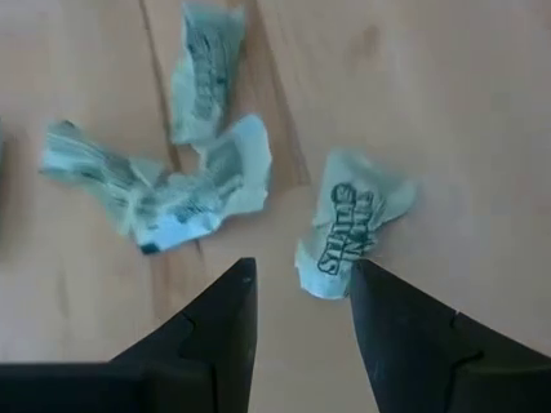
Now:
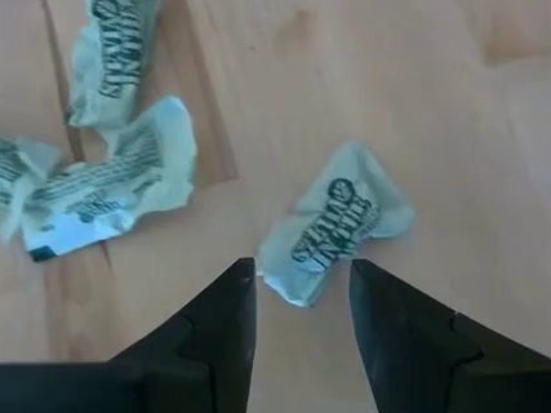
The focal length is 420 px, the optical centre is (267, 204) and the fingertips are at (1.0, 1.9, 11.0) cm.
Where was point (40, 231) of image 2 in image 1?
[148, 230]
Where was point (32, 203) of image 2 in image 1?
[142, 207]
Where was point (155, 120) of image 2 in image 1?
[238, 135]
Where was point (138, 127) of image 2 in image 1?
[224, 141]
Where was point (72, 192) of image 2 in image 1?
[172, 198]
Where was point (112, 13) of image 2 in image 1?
[203, 48]
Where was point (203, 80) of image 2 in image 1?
[279, 97]
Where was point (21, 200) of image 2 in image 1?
[133, 205]
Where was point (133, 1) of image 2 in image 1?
[220, 35]
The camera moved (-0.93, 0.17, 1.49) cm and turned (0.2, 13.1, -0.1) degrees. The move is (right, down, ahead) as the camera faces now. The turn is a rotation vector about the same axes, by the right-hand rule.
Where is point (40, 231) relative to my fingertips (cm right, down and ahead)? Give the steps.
Same point in image 1: (148, 230)
Lens distortion: small
With the camera's turn undone = (148, 230) rotated by (-0.2, -13.1, 0.1) degrees = (35, 234)
Parallax in x = 35 - 40 = -5 px, too small to triangulate
Estimated depth ≈ 11.5 cm
Right of the camera = (x - centre x) × depth / focal length = (40 - 267) × 11.5 / 420 = -6.2 cm
Down from the camera = (y - centre y) × depth / focal length = (231 - 204) × 11.5 / 420 = 0.7 cm
From the fingertips = (right, down, depth) - fingertips = (-6.2, 0.7, 11.5) - (1.0, 1.9, 11.0) = (-7.2, -1.2, 0.5) cm
Between the fingers? no
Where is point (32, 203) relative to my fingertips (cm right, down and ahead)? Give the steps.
Same point in image 1: (142, 207)
Lens distortion: small
With the camera's turn undone = (142, 207) rotated by (-0.2, -13.1, 0.1) degrees = (28, 209)
Parallax in y = 209 - 203 = 6 px, too small to triangulate
Estimated depth ≈ 11.1 cm
Right of the camera = (x - centre x) × depth / focal length = (32 - 267) × 11.1 / 420 = -6.2 cm
Down from the camera = (y - centre y) × depth / focal length = (203 - 204) × 11.1 / 420 = 0.0 cm
From the fingertips = (right, down, depth) - fingertips = (-6.2, 0.0, 11.1) - (1.0, 1.9, 11.0) = (-7.2, -1.9, 0.1) cm
Between the fingers? no
